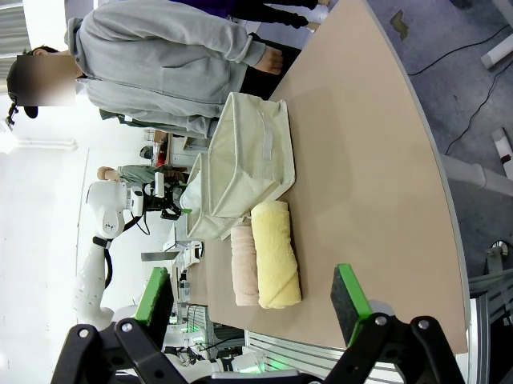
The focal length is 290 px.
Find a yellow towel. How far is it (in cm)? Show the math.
Position in the image: (276, 264)
Opposite edges: (271, 202), (280, 307)
Size in the image = √((280 - 271)² + (307 - 202)²) = 105 px
Actual size ≈ 20.9 cm
Depth = focal length × actual size / size in the image = 290 × 20.9 / 105 = 57.7 cm
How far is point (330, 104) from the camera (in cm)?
49.2
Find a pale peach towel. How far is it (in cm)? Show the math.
Position in the image: (244, 280)
Opposite edges: (241, 223), (246, 305)
Size in the image = √((246 - 241)² + (305 - 223)²) = 82 px
Actual size ≈ 20.6 cm
Depth = focal length × actual size / size in the image = 290 × 20.6 / 82 = 72.9 cm
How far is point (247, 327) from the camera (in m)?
0.796
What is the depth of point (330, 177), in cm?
48.7
